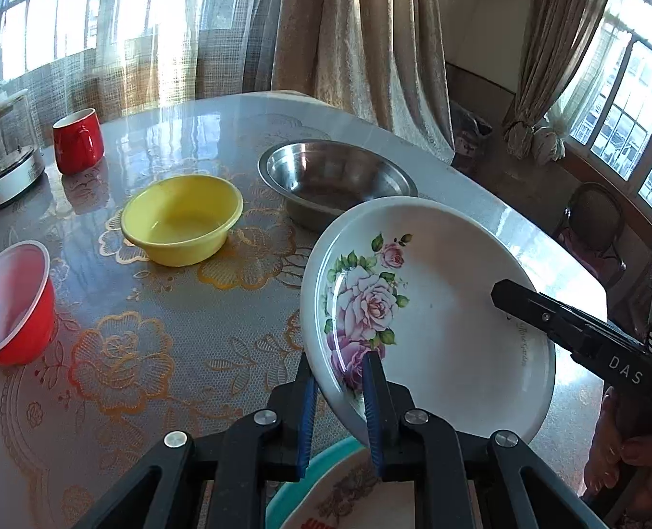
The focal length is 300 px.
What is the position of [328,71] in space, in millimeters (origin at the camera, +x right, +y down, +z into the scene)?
(2, -645, 830)

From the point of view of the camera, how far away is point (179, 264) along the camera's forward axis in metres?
0.231

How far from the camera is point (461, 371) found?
0.140m

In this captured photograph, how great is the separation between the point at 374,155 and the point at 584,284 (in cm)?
43.2

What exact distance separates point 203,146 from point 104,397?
385mm

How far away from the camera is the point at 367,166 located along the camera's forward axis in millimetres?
345

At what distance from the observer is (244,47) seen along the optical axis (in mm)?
770

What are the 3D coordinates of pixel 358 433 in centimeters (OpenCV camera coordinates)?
(1.1, 6.1, 9.3)

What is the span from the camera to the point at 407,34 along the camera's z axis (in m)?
0.835

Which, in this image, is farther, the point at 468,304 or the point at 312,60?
the point at 312,60

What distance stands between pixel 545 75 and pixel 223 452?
2172mm

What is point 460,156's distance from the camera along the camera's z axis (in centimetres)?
183.9

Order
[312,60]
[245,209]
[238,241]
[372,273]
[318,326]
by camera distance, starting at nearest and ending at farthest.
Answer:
1. [318,326]
2. [372,273]
3. [238,241]
4. [245,209]
5. [312,60]

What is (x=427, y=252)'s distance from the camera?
16.9cm

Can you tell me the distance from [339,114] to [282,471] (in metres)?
0.720

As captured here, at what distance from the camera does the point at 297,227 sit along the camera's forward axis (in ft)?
0.994

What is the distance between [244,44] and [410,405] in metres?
1.090

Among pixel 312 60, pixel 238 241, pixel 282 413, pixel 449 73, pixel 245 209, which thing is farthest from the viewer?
pixel 449 73

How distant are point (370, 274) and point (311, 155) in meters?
0.234

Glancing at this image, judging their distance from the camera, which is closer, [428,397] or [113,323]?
[428,397]

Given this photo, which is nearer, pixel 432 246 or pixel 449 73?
pixel 432 246

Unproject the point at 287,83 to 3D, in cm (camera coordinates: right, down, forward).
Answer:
(-13.5, -61.8, 86.0)

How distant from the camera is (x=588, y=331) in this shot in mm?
95
